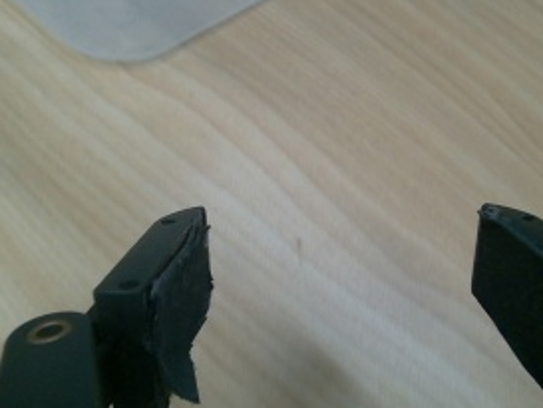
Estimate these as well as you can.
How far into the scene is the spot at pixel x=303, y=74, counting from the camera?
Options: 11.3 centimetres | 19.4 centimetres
19.4 centimetres
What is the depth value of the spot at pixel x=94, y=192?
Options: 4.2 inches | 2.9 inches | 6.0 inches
6.0 inches
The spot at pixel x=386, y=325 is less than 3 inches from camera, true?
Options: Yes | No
No
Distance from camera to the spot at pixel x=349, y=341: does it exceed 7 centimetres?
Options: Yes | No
Yes
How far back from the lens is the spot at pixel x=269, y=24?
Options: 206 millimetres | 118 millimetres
206 millimetres
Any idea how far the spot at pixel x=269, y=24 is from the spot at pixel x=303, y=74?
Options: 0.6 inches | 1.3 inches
1.3 inches
